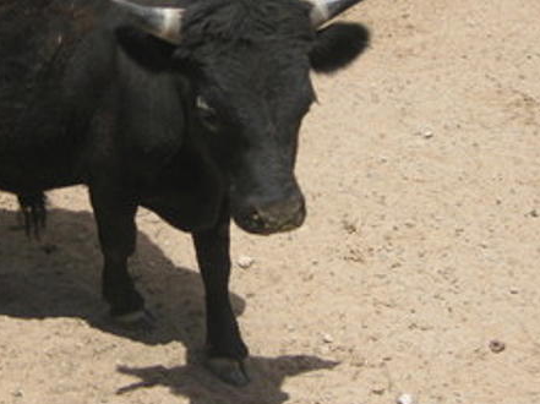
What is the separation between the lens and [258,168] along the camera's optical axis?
348cm

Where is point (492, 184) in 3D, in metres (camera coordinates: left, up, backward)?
(-1.10, 0.09, -5.71)

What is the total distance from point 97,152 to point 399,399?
1453mm

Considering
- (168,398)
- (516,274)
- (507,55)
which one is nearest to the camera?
(168,398)

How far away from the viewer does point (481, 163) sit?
5.89 metres

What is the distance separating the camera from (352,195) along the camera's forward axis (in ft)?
18.2

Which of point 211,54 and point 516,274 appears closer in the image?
point 211,54

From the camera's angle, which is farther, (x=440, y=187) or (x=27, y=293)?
(x=440, y=187)

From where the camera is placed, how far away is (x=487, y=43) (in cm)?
727

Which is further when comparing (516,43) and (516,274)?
(516,43)

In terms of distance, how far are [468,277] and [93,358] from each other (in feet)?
5.54

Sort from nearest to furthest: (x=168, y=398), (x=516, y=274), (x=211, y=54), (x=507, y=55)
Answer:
1. (x=211, y=54)
2. (x=168, y=398)
3. (x=516, y=274)
4. (x=507, y=55)

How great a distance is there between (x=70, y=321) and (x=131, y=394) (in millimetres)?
555

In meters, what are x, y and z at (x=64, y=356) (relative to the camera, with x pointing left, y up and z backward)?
(0.81, -0.61, -4.36)

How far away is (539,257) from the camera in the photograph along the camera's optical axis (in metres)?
5.15

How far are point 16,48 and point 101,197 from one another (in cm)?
67

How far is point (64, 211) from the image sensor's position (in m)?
5.42

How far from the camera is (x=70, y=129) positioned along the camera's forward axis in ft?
13.9

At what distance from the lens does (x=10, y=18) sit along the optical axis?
14.0ft

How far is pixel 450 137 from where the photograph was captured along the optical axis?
6.12 metres

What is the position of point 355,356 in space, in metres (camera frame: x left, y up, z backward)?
(-0.33, -0.61, -4.48)

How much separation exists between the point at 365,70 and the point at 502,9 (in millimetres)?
1508

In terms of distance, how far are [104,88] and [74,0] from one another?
41cm
